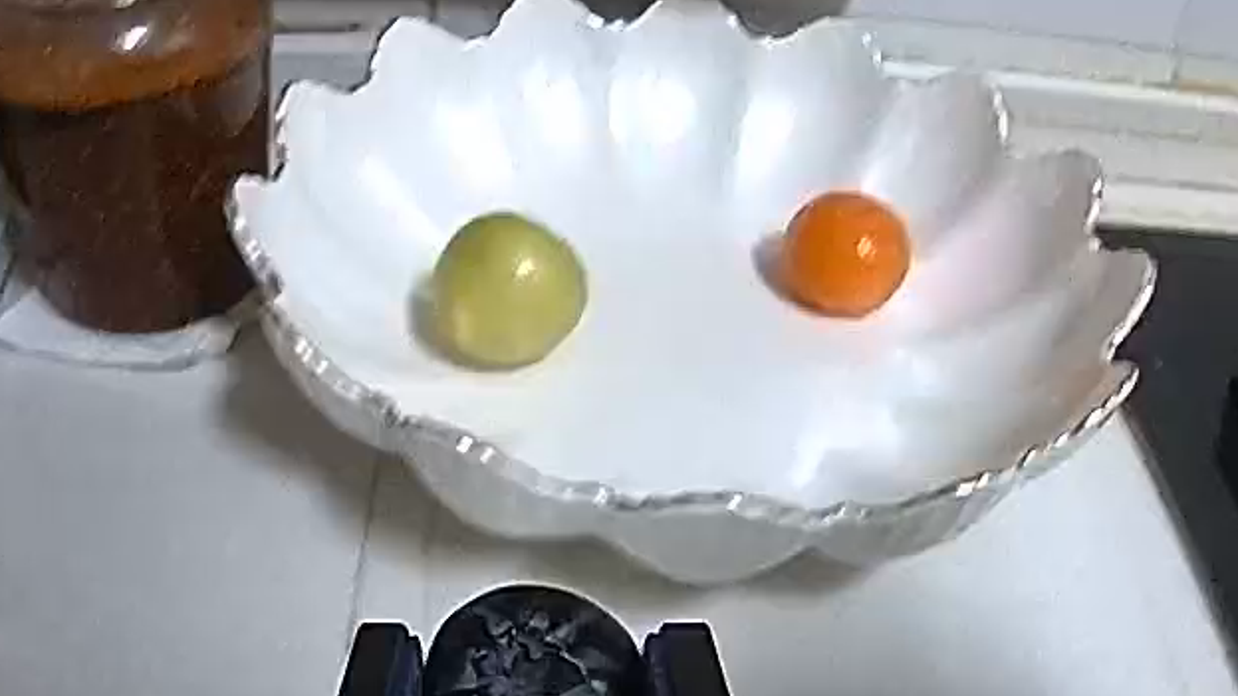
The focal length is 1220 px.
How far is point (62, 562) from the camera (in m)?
0.332
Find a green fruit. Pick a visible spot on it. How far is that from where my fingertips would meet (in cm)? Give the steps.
Where the fingertips would meet: pixel (528, 665), depth ~ 13.1 cm
Green fruit: pixel (504, 302), depth ~ 36.3 cm
Ahead = object depth - fingertip depth = 36.3 - 13.1 = 23.2 cm
Right of the fingertips ~ -0.7 cm
Down from the fingertips ~ -4.8 cm
Total distance = sqrt(ahead**2 + right**2 + down**2) = sqrt(23.2**2 + (-0.7)**2 + (-4.8)**2) = 23.7 cm
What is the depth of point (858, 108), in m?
0.460
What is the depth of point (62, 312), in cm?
40.8
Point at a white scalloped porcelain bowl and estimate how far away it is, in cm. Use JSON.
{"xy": [715, 427], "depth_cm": 37.1}
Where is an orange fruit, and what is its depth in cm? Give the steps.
Location: (846, 248)
Opposite edges: (780, 253), (909, 253)
Apparent size = 909 - 780 = 129 px
Physical size ~ 4.4 cm
Depth = focal length * physical size / apparent size = 1220 * 4.4 / 129 = 41.6 cm
